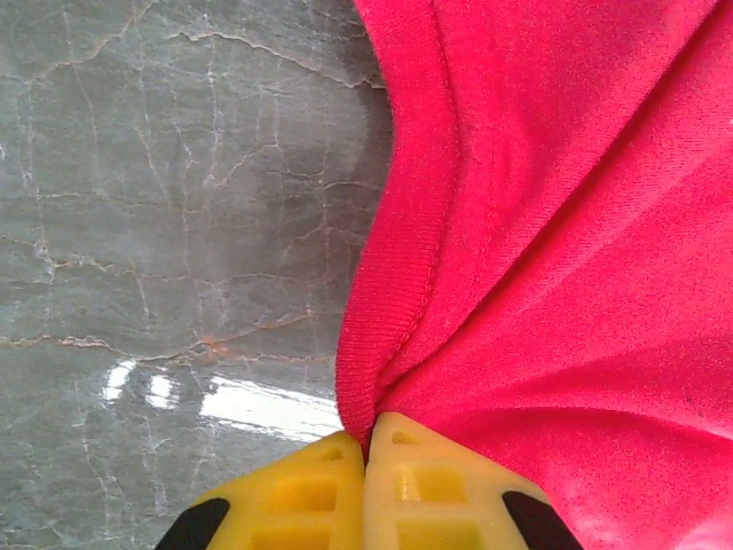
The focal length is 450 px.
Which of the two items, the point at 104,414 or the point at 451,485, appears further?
the point at 104,414

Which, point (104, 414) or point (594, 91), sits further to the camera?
point (104, 414)

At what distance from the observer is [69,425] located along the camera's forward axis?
0.155 m

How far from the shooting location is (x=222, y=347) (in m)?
0.156

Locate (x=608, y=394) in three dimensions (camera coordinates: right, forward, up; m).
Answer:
(0.079, 0.143, -0.038)

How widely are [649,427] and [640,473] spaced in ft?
0.049

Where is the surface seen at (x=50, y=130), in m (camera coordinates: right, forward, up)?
(-0.095, 0.136, 0.045)

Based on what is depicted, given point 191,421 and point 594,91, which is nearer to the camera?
point 594,91

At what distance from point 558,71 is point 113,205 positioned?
0.146 metres

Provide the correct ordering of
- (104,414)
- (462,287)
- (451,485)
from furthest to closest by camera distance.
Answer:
(104,414) → (462,287) → (451,485)

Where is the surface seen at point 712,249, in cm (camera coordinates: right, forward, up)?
(11.9, 15.0, 0.9)

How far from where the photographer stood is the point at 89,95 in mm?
136

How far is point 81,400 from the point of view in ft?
0.504

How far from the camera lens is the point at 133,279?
148mm

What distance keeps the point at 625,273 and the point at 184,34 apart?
15.8 centimetres

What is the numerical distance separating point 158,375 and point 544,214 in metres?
0.138

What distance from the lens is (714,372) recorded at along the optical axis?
0.151 meters

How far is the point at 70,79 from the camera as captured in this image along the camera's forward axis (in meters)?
0.134

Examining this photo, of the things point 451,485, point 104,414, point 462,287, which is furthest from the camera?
point 104,414

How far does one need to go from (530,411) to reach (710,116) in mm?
105

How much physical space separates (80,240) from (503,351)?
0.137m

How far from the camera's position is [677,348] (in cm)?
15.0

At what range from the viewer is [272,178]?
147mm
